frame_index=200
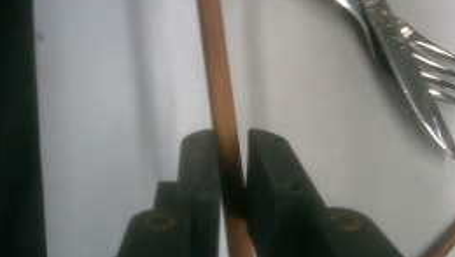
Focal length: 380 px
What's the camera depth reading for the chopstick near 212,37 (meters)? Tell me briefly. Approximately 0.09 m.
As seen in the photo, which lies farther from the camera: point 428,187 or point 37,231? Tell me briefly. Looks like point 428,187.
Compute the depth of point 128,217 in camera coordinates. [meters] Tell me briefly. 0.15 m, roughly.
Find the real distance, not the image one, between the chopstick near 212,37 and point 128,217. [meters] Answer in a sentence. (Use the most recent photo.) I get 0.09 m.
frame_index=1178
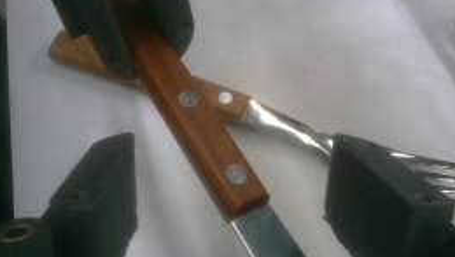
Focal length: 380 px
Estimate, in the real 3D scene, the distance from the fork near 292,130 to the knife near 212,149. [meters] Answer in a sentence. My estimate is 0.08 m.
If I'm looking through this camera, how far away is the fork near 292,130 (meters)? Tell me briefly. Roughly 0.18 m from the viewpoint.
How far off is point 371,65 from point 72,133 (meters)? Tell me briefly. About 0.15 m.
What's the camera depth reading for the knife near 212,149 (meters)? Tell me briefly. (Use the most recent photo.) Depth: 0.10 m.
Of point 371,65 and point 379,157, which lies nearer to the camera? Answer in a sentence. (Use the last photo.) Point 379,157 is nearer the lens.
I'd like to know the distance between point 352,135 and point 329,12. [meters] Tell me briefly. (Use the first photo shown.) Straight line: 0.05 m.
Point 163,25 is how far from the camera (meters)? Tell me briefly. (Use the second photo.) Looks like 0.12 m.
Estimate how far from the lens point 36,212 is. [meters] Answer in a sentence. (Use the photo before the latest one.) It's about 0.15 m away.
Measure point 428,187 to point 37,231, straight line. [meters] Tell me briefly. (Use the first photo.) Around 0.17 m.
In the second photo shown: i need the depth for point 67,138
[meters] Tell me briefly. 0.16 m.
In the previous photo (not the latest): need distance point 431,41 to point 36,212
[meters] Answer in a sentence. I'd say 0.19 m.
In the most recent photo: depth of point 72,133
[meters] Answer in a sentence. The depth is 0.17 m.
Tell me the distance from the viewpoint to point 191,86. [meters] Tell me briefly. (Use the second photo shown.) Roughly 0.12 m from the viewpoint.
